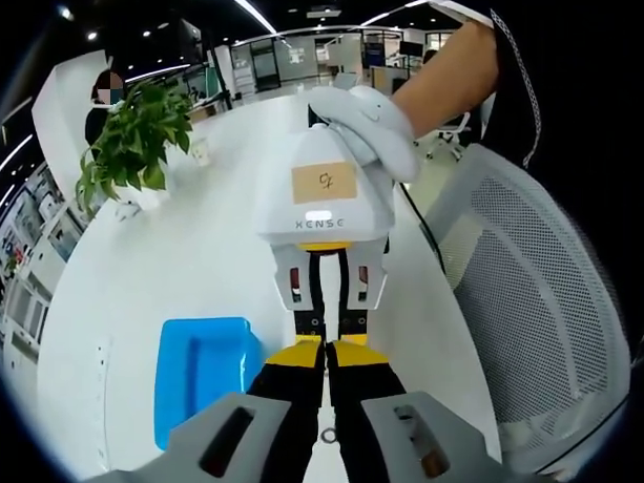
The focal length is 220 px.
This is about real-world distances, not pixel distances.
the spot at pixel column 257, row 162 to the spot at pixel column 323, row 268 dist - 41 centimeters.
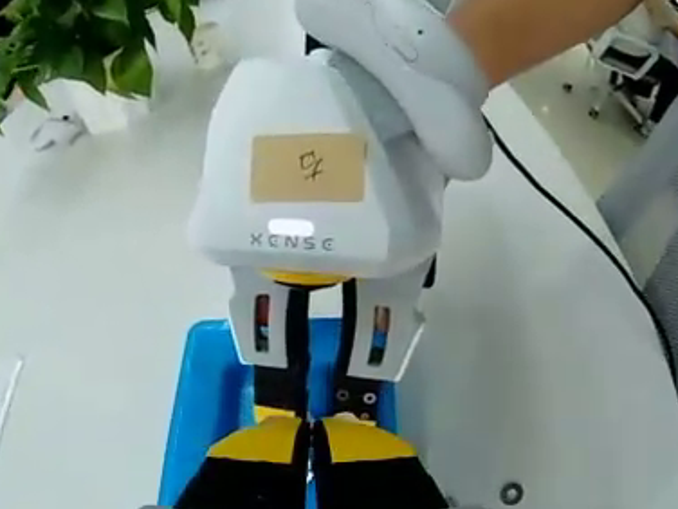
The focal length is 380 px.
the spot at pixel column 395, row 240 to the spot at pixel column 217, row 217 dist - 4 centimeters.
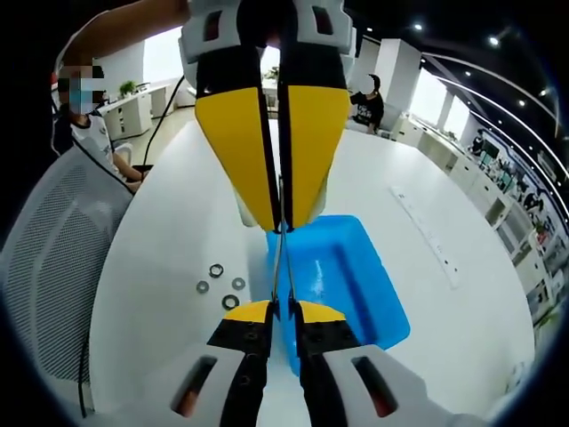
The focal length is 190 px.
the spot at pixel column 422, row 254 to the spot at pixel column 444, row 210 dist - 27 centimeters.
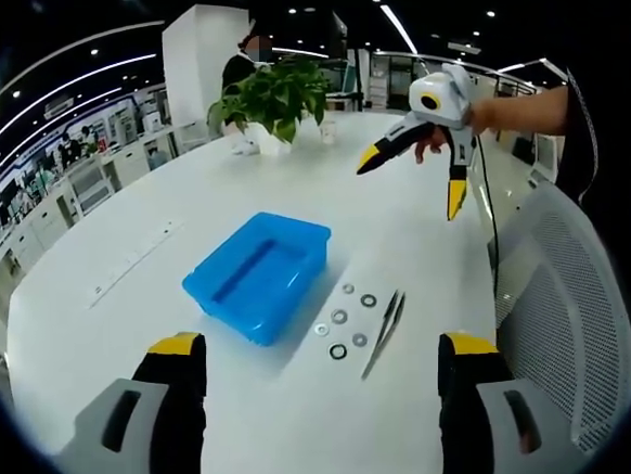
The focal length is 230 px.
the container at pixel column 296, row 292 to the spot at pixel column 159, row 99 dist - 509 centimeters.
